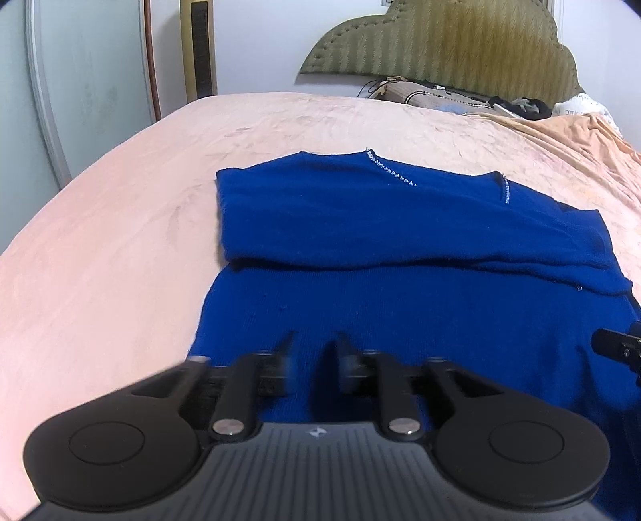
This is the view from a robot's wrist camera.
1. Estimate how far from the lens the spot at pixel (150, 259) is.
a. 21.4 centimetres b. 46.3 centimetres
a
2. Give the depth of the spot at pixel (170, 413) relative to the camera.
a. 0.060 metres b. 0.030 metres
a
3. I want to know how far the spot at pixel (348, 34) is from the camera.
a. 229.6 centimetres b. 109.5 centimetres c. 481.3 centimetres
b
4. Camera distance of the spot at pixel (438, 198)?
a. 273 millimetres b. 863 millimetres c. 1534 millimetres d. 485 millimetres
a
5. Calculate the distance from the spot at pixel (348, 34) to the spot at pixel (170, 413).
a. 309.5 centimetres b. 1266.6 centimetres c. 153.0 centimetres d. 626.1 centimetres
c
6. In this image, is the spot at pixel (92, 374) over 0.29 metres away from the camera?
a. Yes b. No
b
